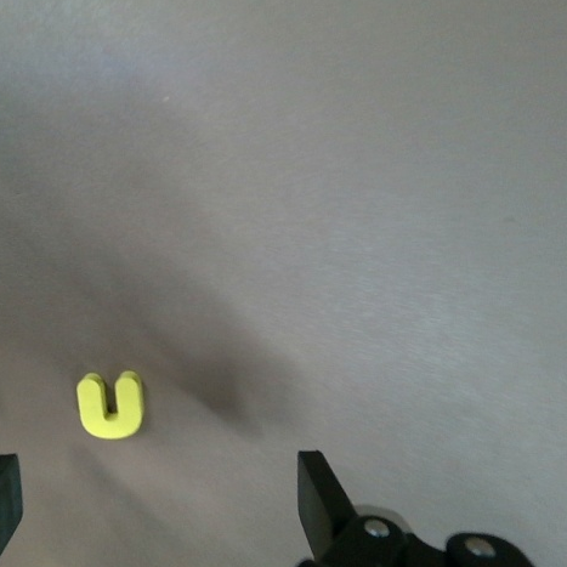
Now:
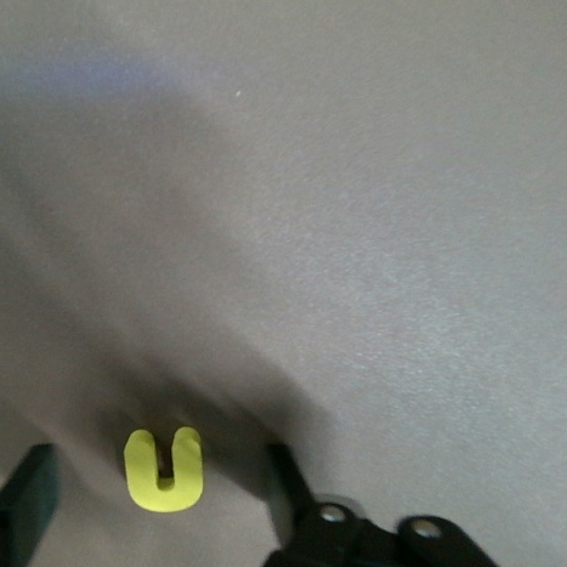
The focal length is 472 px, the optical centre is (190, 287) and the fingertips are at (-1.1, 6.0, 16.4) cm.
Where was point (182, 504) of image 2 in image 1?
[124, 432]
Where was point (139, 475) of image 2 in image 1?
[89, 407]
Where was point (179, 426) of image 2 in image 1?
[126, 368]
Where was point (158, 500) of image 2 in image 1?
[104, 428]
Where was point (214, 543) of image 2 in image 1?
[153, 467]
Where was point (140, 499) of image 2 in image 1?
[89, 427]
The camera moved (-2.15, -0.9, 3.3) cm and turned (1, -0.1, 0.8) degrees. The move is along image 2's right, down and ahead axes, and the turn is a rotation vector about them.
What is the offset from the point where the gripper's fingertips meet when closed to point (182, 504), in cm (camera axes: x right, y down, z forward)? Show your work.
Same point in image 1: (124, 432)
Lens distortion: small
Corrected for the turn = (124, 432) rotated by (-1, 0.1, -0.8) degrees = (127, 442)
Shift in y = 442 - 504 = -62 px
Pixels from centre = 442 - 287 = 155 px
Depth = (focal length * move down - pixels from centre * move ahead) / shift = (472 * (-0.9) - 155 * 3.3) / (-62) = (-424.8 - 511.5) / (-62) = -936.3 / (-62) = 15.1 cm
Right of the camera = (x - centre x) * depth / focal length = (182 - 190) * 15.1 / 472 = -0.3 cm
Down from the camera = (y - centre y) * depth / focal length = (504 - 287) * 15.1 / 472 = 6.9 cm
Offset = (right, down, depth) - fingertips = (-0.3, 6.9, 15.1) - (-1.1, 6.0, 16.4) = (0.8, 0.9, -1.3) cm
If I closed now, would that point be between the fingertips? yes
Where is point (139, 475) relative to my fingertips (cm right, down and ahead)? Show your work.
Same point in image 1: (89, 407)
Lens distortion: small
Corrected for the turn = (89, 407) rotated by (-1, 0.1, -0.8) degrees = (91, 417)
Shift in y = 417 - 475 = -58 px
Pixels from centre = 417 - 287 = 130 px
Depth = (focal length * move down - pixels from centre * move ahead) / shift = (472 * (-0.9) - 130 * 3.3) / (-58) = (-424.8 - 429) / (-58) = -853.8 / (-58) = 14.7 cm
Right of the camera = (x - centre x) * depth / focal length = (139 - 190) * 14.7 / 472 = -1.6 cm
Down from the camera = (y - centre y) * depth / focal length = (475 - 287) * 14.7 / 472 = 5.9 cm
Offset = (right, down, depth) - fingertips = (-1.6, 5.9, 14.7) - (-1.1, 6.0, 16.4) = (-0.5, -0.1, -1.7) cm
If I closed now, would that point be between the fingertips? yes
